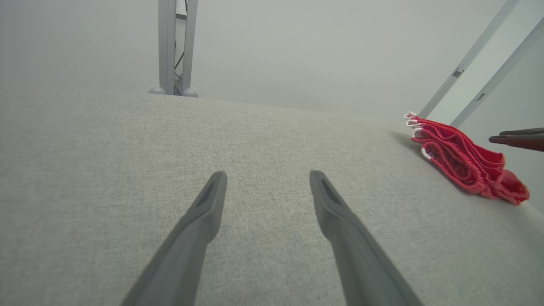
| lens-to-point at <114, 194> distance | 12 centimeters |
| lens-to-point at <61, 264> distance | 9 centimeters |
| lens-to-point at <471, 119> distance | 81 centimeters |
| lens-to-point at <177, 106> distance | 24 centimeters |
